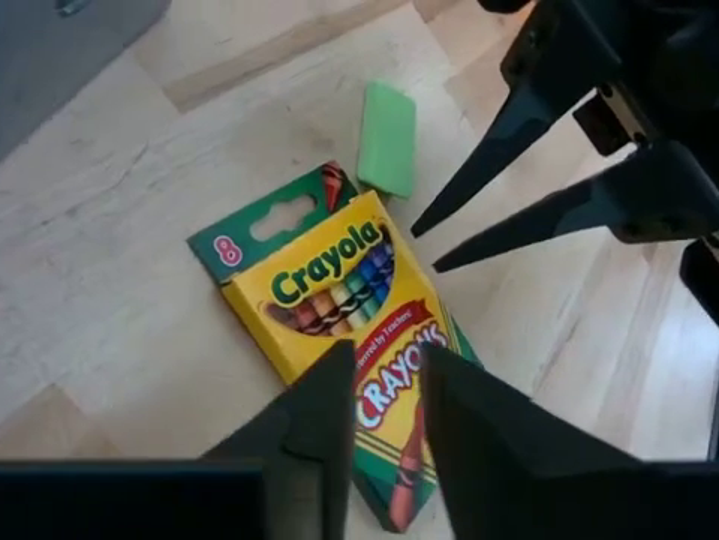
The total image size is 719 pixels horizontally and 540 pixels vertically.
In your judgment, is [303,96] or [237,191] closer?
[237,191]

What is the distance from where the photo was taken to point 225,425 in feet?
0.462

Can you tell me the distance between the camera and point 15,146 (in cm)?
12.6

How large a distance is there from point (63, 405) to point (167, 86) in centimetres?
10.3

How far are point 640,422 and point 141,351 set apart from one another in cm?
26.4

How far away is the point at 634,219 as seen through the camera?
14.7 centimetres

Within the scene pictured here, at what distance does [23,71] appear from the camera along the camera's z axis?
10.2 centimetres

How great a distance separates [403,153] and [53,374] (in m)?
0.149

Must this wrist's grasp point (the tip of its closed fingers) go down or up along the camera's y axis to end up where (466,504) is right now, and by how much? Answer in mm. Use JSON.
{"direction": "down", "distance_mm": 17}

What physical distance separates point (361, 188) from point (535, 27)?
0.082 m

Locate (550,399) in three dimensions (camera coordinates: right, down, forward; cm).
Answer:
(9.0, 6.2, 23.2)

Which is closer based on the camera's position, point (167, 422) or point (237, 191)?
point (167, 422)

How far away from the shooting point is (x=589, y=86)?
143 millimetres

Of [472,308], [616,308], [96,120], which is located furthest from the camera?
[616,308]

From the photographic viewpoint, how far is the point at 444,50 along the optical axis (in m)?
0.258

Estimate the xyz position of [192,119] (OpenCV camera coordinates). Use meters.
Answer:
(-0.056, -0.050, 0.161)

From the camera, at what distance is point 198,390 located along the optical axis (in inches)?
5.47

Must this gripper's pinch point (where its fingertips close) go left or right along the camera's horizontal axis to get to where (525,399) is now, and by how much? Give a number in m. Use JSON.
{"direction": "right", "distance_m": 0.019}

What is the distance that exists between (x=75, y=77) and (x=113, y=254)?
0.050 metres

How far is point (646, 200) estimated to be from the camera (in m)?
0.143

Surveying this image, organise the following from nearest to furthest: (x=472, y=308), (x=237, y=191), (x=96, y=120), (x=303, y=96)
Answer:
(x=96, y=120) → (x=237, y=191) → (x=303, y=96) → (x=472, y=308)

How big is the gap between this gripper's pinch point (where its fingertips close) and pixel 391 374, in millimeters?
59

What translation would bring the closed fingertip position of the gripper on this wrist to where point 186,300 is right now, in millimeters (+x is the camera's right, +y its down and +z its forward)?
(-59, -11, 34)

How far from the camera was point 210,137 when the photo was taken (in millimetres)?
163

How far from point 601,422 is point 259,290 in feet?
0.652

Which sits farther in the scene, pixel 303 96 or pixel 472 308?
pixel 472 308

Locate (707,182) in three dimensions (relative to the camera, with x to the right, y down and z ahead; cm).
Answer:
(9.7, -2.4, 13.7)
